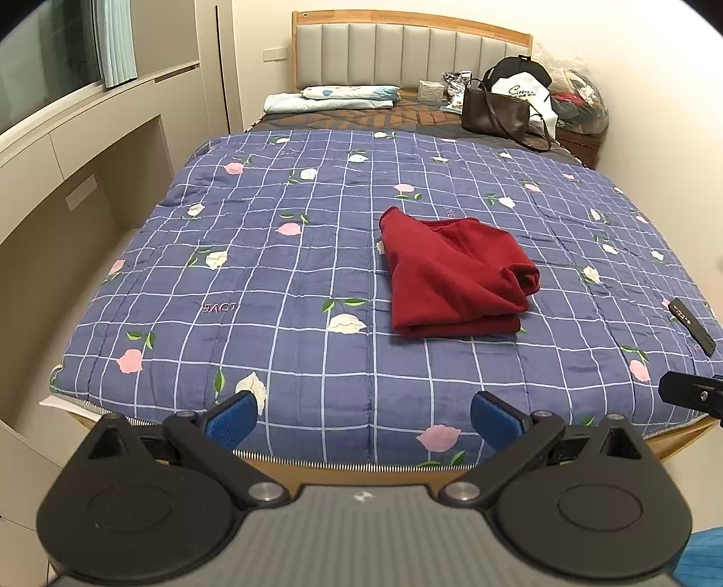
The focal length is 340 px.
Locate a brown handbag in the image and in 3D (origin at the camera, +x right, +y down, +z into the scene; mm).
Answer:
(495, 113), at (544, -831, 1138)

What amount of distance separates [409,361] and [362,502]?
1.225ft

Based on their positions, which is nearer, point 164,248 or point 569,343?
point 569,343

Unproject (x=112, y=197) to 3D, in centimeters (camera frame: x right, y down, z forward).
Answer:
(-138.9, -63.7, 138.4)

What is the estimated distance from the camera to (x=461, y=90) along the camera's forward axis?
154.8 centimetres

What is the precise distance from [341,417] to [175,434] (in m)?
0.322

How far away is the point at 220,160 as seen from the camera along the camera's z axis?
77.6cm

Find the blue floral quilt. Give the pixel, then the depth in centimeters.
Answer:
(294, 253), 57.5 centimeters

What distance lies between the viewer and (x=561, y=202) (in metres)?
0.764

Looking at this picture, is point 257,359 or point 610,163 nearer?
point 257,359

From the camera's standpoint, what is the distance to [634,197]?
1.469 metres

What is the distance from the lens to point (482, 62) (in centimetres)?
148.6

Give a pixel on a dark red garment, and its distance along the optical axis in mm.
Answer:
(452, 276), 437 mm

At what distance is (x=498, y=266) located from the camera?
1.626 feet

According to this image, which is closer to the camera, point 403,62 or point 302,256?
point 302,256

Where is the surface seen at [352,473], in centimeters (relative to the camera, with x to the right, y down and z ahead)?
(-1.5, 20.2, 38.9)

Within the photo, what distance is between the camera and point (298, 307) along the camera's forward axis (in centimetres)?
48.0

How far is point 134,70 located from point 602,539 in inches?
91.51

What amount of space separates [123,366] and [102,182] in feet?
5.290

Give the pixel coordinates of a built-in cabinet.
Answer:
(68, 181)

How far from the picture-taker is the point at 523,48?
137.5cm
